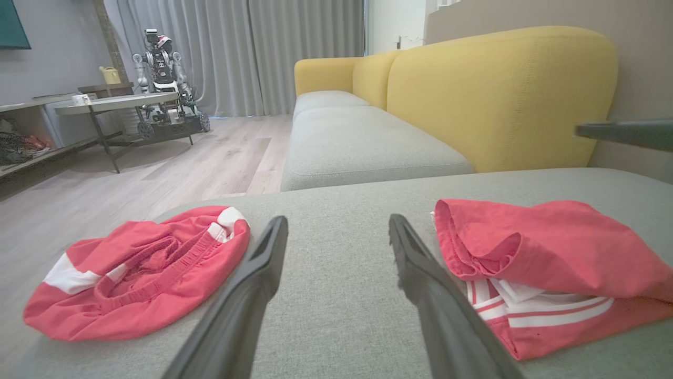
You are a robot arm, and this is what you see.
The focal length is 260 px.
Input: From the camera's point of view, is the point at (x=373, y=330) more than 0.1 meters away? Return a boolean.
Output: true
Input: Depth difference? the point at (x=69, y=63) vs. the point at (x=54, y=199). A rough figure will do.
Output: about 0.8 meters
Input: i need the depth for the point at (x=138, y=219)
A rough figure will do.
Output: about 1.2 meters
Input: From where the camera sits, does the point at (x=400, y=18) lie nearer than the point at (x=617, y=266)? Return a boolean.
Output: false
Input: what is distance of the point at (x=189, y=144) to the camera
A rough figure will do.
Output: about 2.3 meters
Input: dist the point at (x=138, y=219) to the point at (x=54, y=199)? A rough figure will do.
Output: about 0.7 meters
